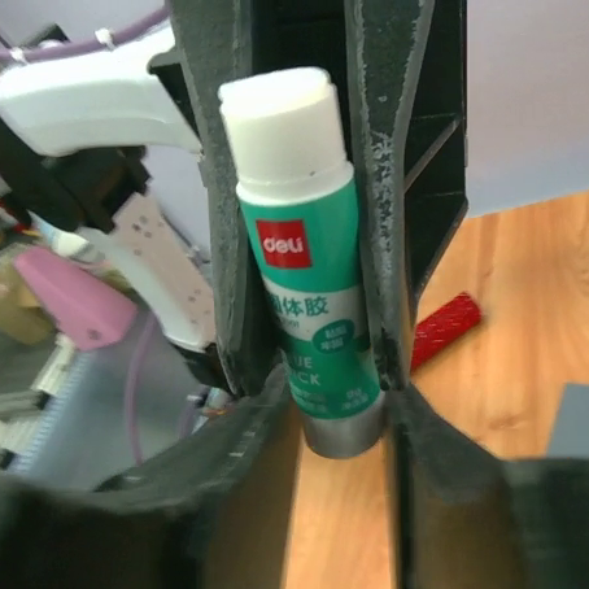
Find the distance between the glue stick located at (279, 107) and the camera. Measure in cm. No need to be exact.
About 8 centimetres
